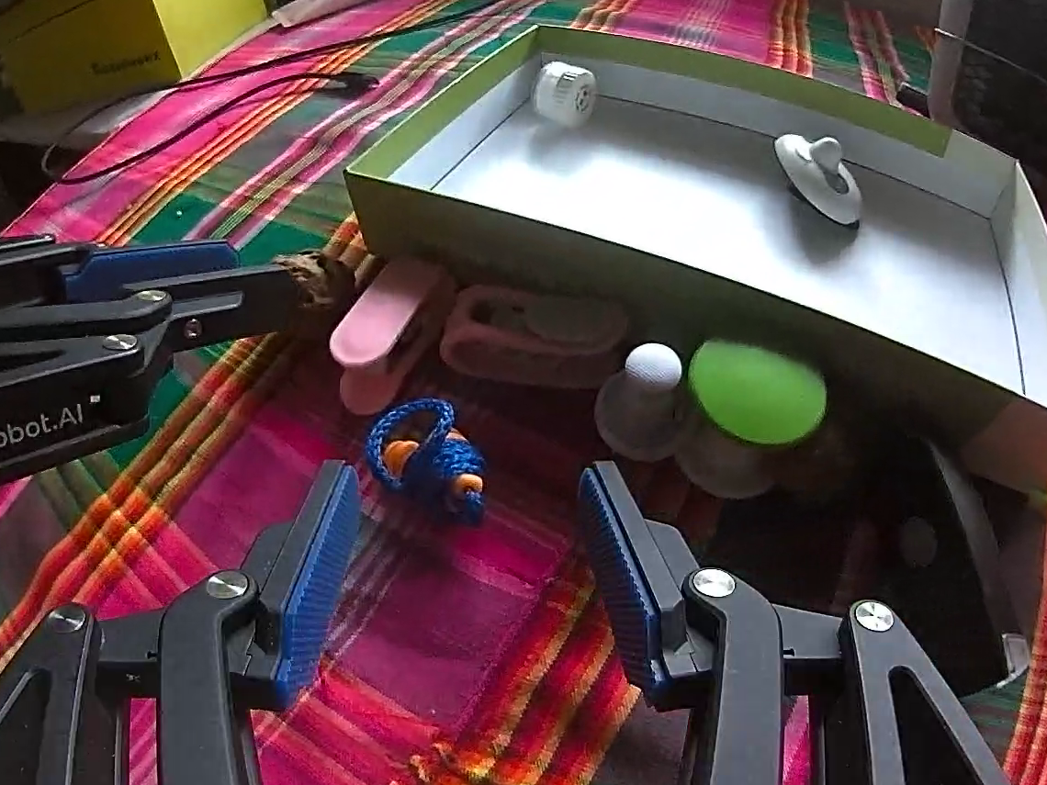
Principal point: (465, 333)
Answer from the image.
Input: Report the vector from the camera to the pink clip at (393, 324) as three numbers in centimeters, with axes x forward, y left, z up.
Output: [14.8, 1.8, 0.2]
Input: Locate the green lid in 3D relative to the camera. Output x, y, z in centimeters, where the axes are x forward, y left, z up.
Output: [10.9, -6.6, -1.4]
